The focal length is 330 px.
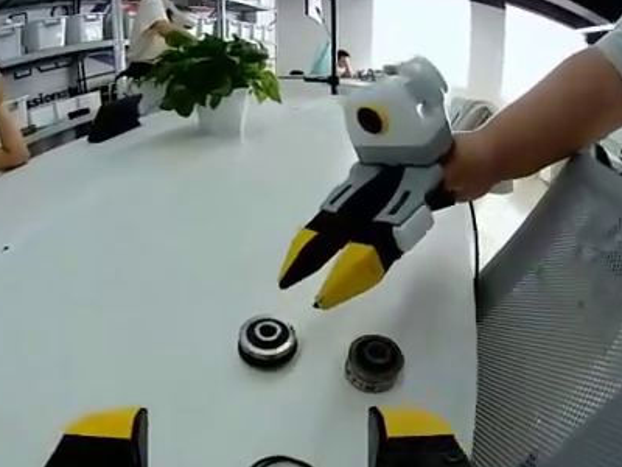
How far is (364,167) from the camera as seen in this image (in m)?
0.279

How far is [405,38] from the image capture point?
14.655 feet

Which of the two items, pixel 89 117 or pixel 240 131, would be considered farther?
pixel 89 117

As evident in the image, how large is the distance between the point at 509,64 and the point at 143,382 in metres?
5.892

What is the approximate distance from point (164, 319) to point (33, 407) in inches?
5.49

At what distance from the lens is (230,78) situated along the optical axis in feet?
2.434

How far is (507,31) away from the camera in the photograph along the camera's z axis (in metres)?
3.875

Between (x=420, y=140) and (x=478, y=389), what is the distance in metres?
0.203

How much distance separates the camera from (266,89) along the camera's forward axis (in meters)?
0.762

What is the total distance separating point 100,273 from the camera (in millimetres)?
303

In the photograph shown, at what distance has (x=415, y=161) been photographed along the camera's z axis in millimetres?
237

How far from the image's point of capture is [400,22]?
437.7cm

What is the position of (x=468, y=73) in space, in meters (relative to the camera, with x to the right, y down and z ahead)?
(2.563, -2.561, 4.407)

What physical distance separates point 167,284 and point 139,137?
0.757 metres

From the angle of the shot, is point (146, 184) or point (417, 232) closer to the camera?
point (417, 232)

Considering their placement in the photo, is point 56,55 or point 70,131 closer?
point 56,55

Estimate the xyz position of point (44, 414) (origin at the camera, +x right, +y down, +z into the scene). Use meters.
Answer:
(-0.190, 0.128, 0.153)
